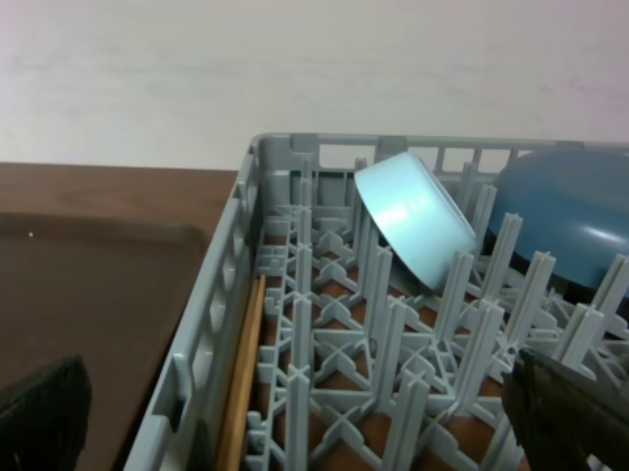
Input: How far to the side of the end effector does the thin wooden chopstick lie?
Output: Something like 3 centimetres left.
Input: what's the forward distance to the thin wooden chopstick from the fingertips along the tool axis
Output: The thin wooden chopstick is 16 centimetres ahead.
